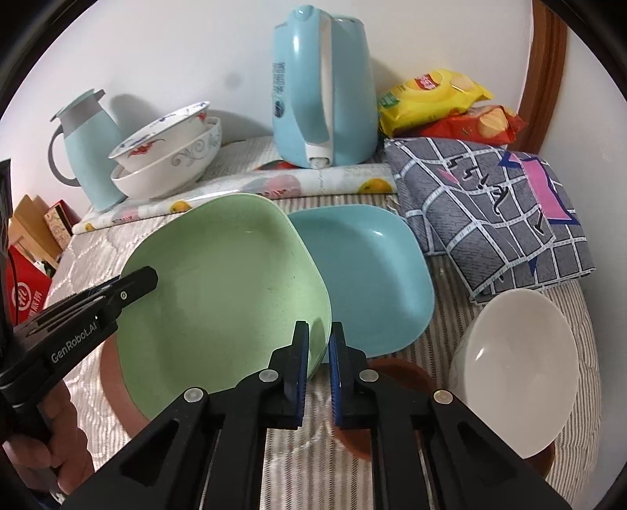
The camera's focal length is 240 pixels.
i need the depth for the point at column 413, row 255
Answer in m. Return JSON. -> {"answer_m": 0.194}
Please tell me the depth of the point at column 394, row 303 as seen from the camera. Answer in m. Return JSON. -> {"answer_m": 0.187}
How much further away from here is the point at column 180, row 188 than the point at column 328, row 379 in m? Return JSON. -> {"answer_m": 0.117}
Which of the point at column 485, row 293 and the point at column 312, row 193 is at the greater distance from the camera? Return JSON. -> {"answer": "point at column 312, row 193"}
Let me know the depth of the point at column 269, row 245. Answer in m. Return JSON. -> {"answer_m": 0.169}
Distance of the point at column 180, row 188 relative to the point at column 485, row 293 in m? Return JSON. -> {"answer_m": 0.387}
